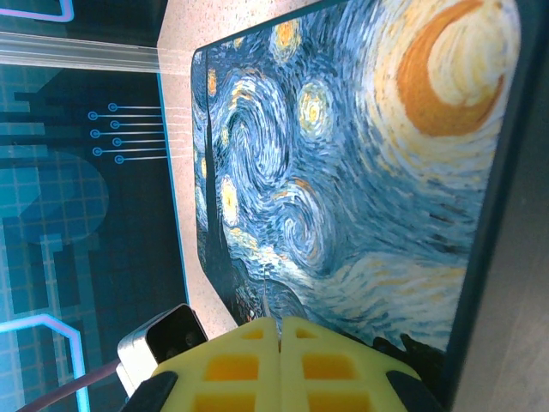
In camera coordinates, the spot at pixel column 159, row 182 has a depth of 72 centimetres.
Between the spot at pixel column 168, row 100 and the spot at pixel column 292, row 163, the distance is 59 centimetres.
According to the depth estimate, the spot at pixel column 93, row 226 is 66 centimetres from the camera.
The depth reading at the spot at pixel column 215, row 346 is 7 centimetres.
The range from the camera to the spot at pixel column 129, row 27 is 63 centimetres.
